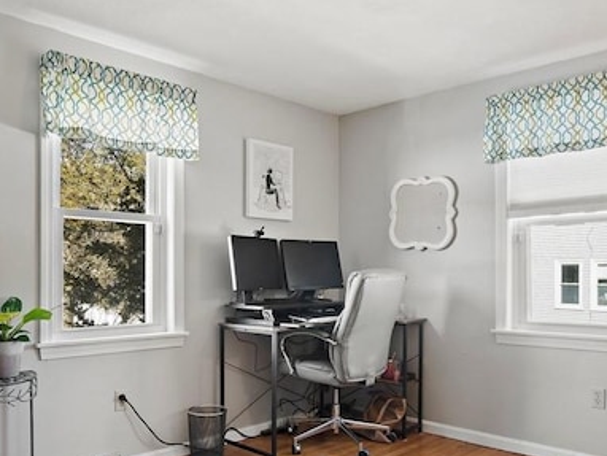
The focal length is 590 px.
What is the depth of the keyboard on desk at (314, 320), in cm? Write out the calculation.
Edges: (290, 322), (337, 321)
Physical size ~ 29.1 cm
Apparent size = sqrt((337 - 290)**2 + (322 - 321)**2) = 47 px
Distance = focal length * physical size / apparent size = 590 * 29.1 / 47 = 365.3 cm
